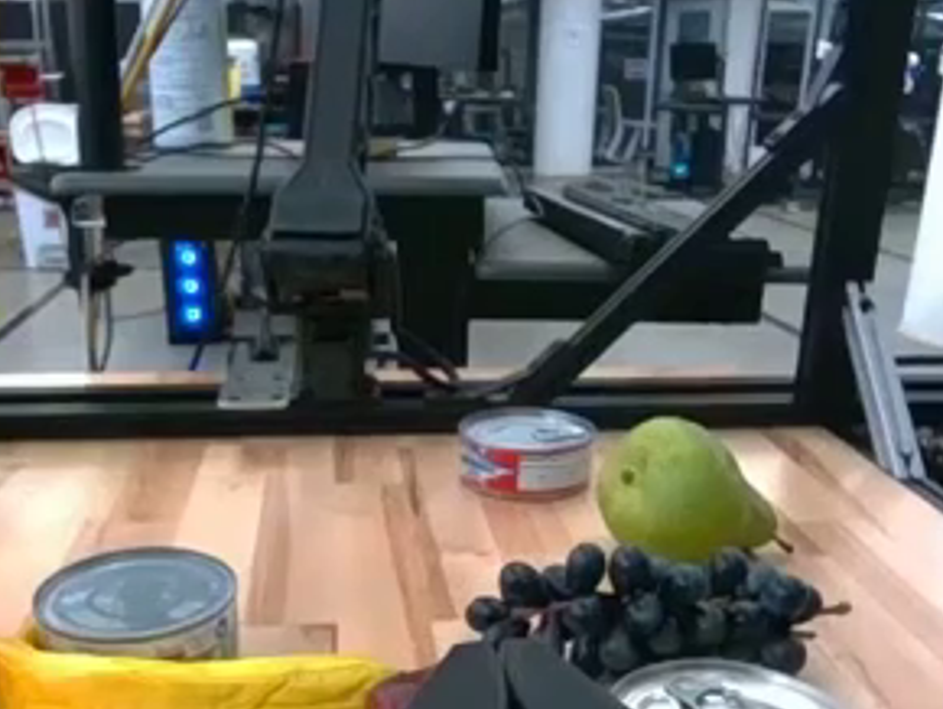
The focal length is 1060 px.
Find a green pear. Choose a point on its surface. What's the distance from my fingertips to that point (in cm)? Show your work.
Where the fingertips would meet: at (504, 683), depth ≈ 11.0 cm
Green pear: at (681, 505), depth ≈ 52.6 cm
Forward = object depth − fingertip depth = 52.6 − 11.0 = 41.6 cm
Right of the fingertips ≈ 12.7 cm
Down from the fingertips ≈ -1.6 cm
Total distance = √(forward² + right² + down²) = √(41.6² + 12.7² + (-1.6)²) = 43.5 cm
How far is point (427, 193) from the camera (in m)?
1.031
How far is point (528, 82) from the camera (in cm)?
407.1
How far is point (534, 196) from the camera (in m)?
1.390
